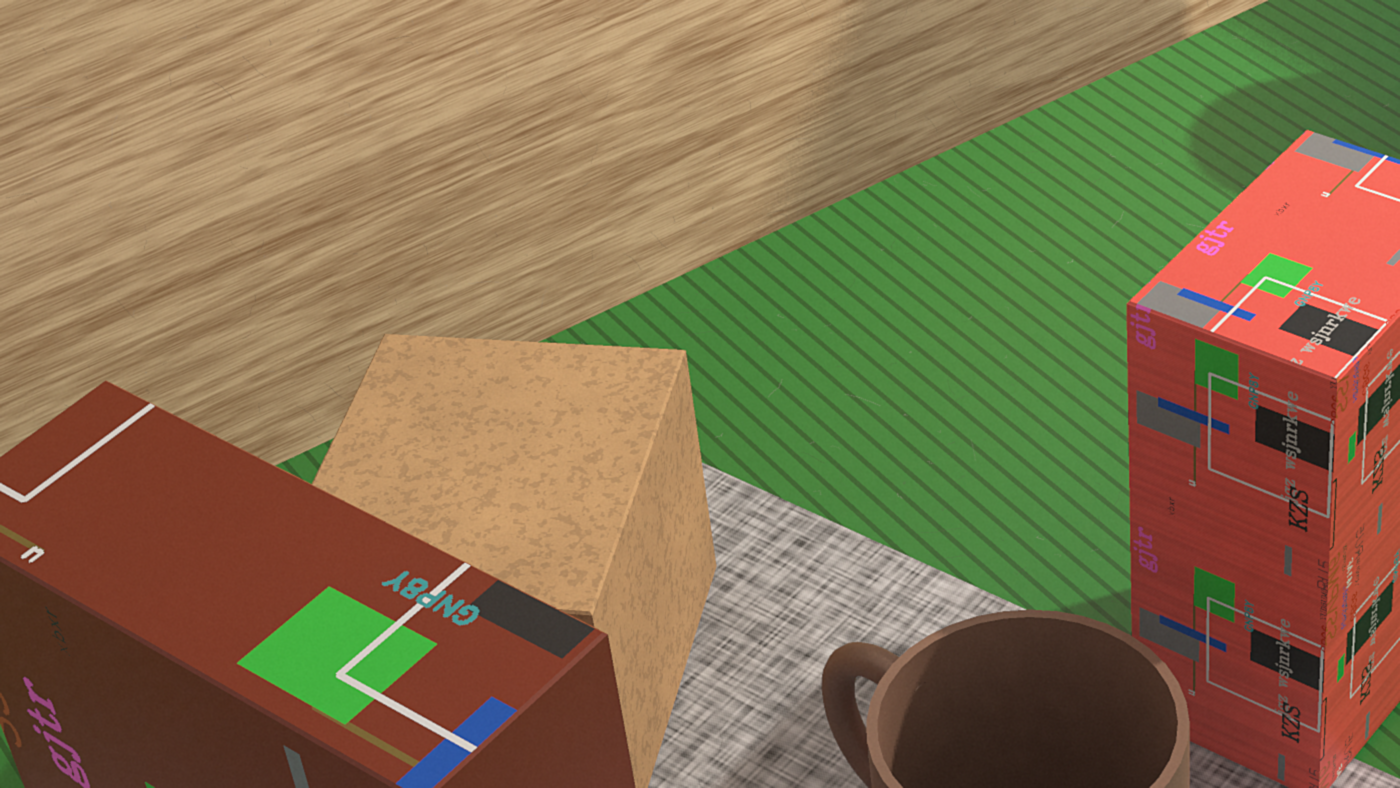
> distance camera pixel column 674, row 579
Options: 606 mm | 281 mm | 413 mm | 890 mm
890 mm
> Checking: how far is the mug at column 1011, row 708 from pixel column 66, row 97?
Options: 357 mm | 238 mm | 537 mm | 808 mm
537 mm
> Which is at a greater distance from the camera, pixel column 798, row 5 or the mug at column 1011, row 708?
Options: the mug at column 1011, row 708 | pixel column 798, row 5
pixel column 798, row 5
